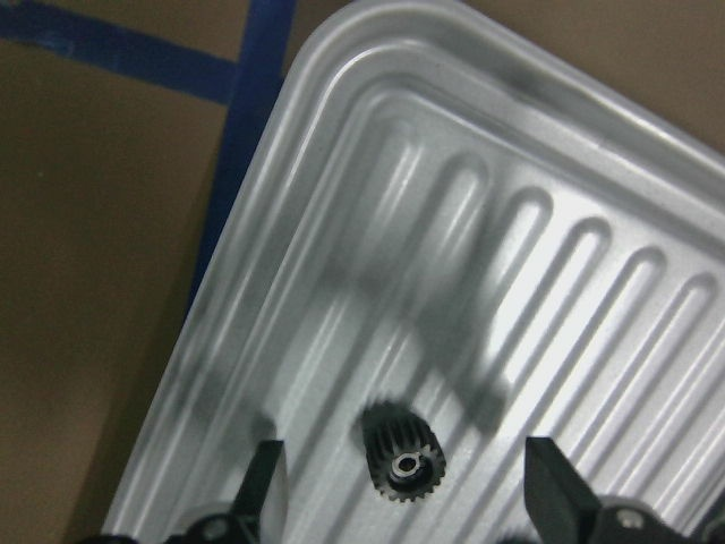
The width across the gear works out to 0.8 inches.
